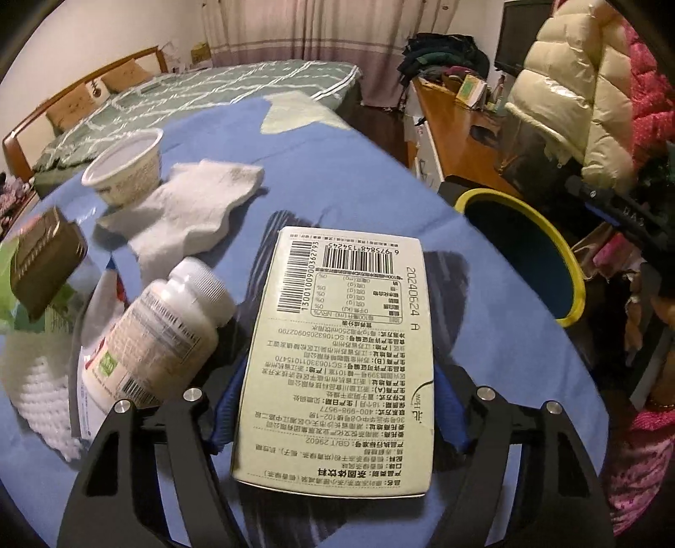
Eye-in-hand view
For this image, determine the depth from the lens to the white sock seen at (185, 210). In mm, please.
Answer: 169
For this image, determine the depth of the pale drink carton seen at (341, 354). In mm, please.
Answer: 93
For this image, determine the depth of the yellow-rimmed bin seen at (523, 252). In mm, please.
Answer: 356
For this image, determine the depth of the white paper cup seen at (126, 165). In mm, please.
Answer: 149
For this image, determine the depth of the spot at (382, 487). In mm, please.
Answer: 67
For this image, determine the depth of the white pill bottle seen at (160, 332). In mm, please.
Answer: 87
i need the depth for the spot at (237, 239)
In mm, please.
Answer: 171
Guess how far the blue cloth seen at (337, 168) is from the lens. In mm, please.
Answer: 231
